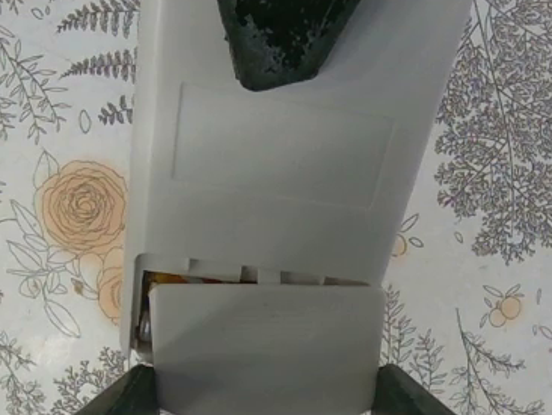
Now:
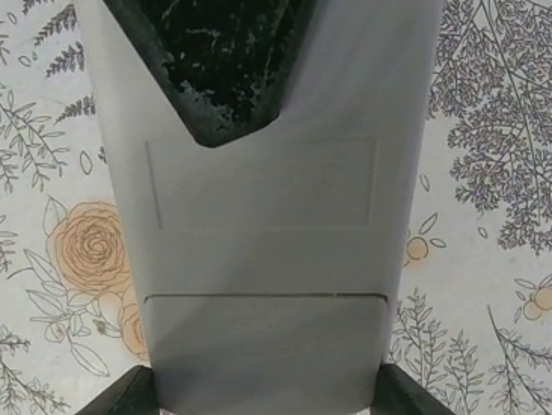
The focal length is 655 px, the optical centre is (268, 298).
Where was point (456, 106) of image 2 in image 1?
[446, 114]
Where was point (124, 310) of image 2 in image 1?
[104, 272]
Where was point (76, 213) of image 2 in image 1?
[68, 170]
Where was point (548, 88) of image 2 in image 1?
[531, 109]
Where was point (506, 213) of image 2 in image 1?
[481, 221]
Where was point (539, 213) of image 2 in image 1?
[512, 225]
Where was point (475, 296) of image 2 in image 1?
[446, 298]
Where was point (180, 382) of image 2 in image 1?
moved
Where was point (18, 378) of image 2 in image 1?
out of view
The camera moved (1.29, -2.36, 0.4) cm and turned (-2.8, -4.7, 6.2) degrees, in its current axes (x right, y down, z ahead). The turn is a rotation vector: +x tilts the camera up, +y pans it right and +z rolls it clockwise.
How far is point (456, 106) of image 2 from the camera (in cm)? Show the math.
Same point in image 1: (446, 114)
Lens distortion: small
Corrected for the turn = (446, 114) rotated by (2.8, 4.7, -6.2) degrees = (485, 52)
Shift in y = 52 - 106 = -54 px
Pixels from centre = 52 - 298 = -246 px
Depth = (focal length · move down - pixels from centre · move ahead) / shift = (655 · (-2.36) - (-246) · 0.4) / (-54) = (-1545.8 - (-98.4)) / (-54) = -1447.4 / (-54) = 26.8 cm
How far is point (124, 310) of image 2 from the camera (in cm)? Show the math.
Same point in image 1: (104, 272)
Lens distortion: small
Corrected for the turn = (104, 272) rotated by (2.8, 4.7, -6.2) degrees = (156, 255)
Shift in y = 255 - 310 = -55 px
Pixels from centre = 255 - 298 = -43 px
Depth = (focal length · move down - pixels from centre · move ahead) / shift = (655 · (-2.36) - (-43) · 0.4) / (-55) = (-1545.8 - (-17.2)) / (-55) = -1528.6 / (-55) = 27.8 cm
